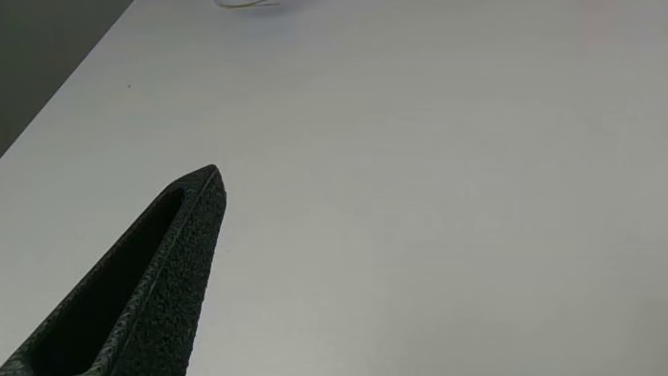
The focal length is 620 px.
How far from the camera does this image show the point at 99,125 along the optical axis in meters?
0.43

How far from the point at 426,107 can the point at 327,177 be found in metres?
0.08

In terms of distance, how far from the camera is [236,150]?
381 millimetres

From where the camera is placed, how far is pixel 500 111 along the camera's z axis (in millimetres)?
361

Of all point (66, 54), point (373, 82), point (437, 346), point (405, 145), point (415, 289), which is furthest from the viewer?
point (66, 54)

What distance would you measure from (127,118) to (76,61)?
0.60 m

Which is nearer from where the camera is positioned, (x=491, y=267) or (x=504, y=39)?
(x=491, y=267)

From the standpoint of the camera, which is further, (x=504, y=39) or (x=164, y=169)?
(x=504, y=39)

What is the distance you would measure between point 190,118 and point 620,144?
26.6 centimetres

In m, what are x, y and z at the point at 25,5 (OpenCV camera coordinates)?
(-0.406, -0.244, 0.899)

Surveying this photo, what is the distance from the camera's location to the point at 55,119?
44.7 cm

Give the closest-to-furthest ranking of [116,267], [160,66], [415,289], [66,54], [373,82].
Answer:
1. [116,267]
2. [415,289]
3. [373,82]
4. [160,66]
5. [66,54]

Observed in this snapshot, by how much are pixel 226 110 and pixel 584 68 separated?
0.767 feet

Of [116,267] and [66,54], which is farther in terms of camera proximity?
[66,54]

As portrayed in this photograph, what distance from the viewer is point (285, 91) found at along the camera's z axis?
1.387ft

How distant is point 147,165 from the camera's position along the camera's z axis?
0.39 meters

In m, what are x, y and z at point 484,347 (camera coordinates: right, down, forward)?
(0.061, 0.065, 0.244)

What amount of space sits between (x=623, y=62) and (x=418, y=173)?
16.3 centimetres

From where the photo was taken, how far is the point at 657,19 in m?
0.41

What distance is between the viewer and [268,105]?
1.357 ft

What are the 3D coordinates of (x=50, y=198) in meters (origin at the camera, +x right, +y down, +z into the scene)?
(-0.159, 0.006, 0.380)

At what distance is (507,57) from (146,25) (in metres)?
0.31

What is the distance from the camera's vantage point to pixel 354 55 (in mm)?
447
